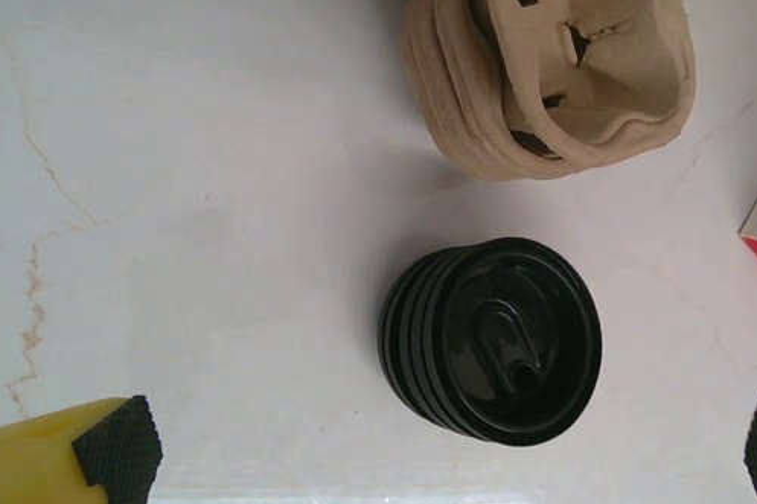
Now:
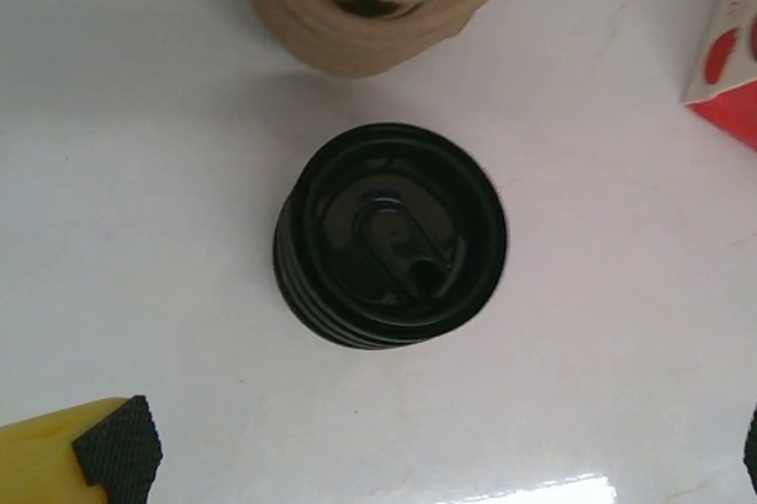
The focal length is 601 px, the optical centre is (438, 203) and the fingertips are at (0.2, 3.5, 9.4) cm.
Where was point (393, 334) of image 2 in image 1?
[485, 431]
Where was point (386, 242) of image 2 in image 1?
[495, 341]
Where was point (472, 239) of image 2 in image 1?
[564, 352]
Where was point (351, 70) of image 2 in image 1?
[491, 178]
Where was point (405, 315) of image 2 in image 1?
[496, 413]
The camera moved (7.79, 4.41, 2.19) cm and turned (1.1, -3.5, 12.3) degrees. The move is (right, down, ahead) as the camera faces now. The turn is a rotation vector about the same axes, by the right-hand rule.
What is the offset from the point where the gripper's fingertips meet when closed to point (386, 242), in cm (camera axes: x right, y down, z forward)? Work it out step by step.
Same point in image 1: (495, 341)
Lens distortion: small
Without the rotation = (495, 341) rotated by (-1.1, 3.5, -12.3) degrees = (562, 335)
Parallax in x = 562 − 386 = 176 px
Pixels from centre = 562 − 438 = 124 px
Depth = (focal length × move right − pixels from centre × move ahead) ÷ parallax = (601 × 7.79 − 124 × 2.19) ÷ 176 = (4681.79 − 271.56) ÷ 176 = 4410.23 ÷ 176 = 25.1 cm
Right of the camera = (x − centre x) × depth ÷ focal length = (386 − 438) × 25.1 ÷ 601 = -2.2 cm
Down from the camera = (y − centre y) × depth ÷ focal length = (242 − 203) × 25.1 ÷ 601 = 1.6 cm
From the fingertips = (right, down, depth) − fingertips = (-2.2, 1.6, 25.1) − (0.2, 3.5, 9.4) = (-2.4, -1.9, 15.7) cm
Between the fingers? no
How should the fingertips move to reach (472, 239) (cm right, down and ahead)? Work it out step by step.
Same point in image 1: (564, 352)
Lens distortion: small
Without the rotation = (564, 352) rotated by (-1.1, 3.5, -12.3) degrees = (634, 332)
Parallax in x = 634 − 472 = 162 px
Pixels from centre = 634 − 438 = 196 px
Depth = (focal length × move right − pixels from centre × move ahead) ÷ parallax = (601 × 7.79 − 196 × 2.19) ÷ 162 = (4681.79 − 429.24) ÷ 162 = 4252.55 ÷ 162 = 26.3 cm
Right of the camera = (x − centre x) × depth ÷ focal length = (472 − 438) × 26.3 ÷ 601 = 1.5 cm
Down from the camera = (y − centre y) × depth ÷ focal length = (239 − 203) × 26.3 ÷ 601 = 1.6 cm
From the fingertips = (right, down, depth) − fingertips = (1.5, 1.6, 26.3) − (0.2, 3.5, 9.4) = (1.3, -1.9, 16.9) cm
Between the fingers? no
